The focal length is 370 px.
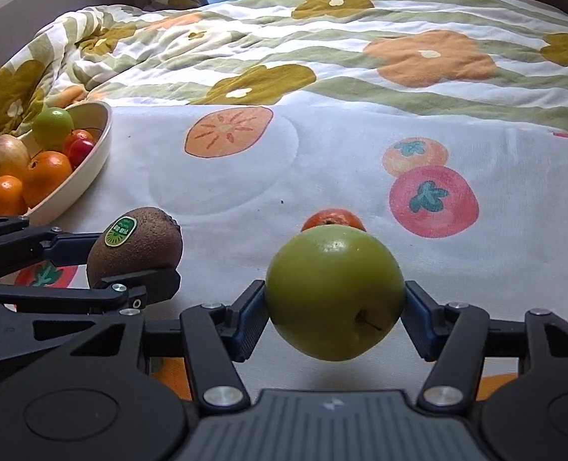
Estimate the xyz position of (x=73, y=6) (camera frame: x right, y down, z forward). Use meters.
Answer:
(-0.969, -0.943, 1.231)

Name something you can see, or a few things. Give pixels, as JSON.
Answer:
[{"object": "small orange", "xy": [333, 220]}]

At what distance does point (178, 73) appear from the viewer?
0.889 metres

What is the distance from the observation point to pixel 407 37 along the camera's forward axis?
2.437 ft

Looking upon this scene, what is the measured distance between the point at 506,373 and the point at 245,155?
0.238m

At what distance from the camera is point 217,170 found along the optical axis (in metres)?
0.288

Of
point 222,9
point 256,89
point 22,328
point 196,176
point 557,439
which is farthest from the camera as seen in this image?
point 222,9

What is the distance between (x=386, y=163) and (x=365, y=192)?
32mm

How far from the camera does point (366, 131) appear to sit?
0.920 ft

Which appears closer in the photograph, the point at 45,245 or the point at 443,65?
the point at 45,245

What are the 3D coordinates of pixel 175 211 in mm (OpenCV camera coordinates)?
(-81, -13, 270)

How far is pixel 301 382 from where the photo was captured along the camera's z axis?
0.563 feet

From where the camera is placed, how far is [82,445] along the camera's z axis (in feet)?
0.145

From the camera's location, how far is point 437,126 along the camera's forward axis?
26.7cm

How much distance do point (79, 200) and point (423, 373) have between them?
0.310 m

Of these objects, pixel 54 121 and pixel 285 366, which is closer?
pixel 285 366

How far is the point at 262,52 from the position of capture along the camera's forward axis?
0.874 m

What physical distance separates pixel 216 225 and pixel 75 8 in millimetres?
1640
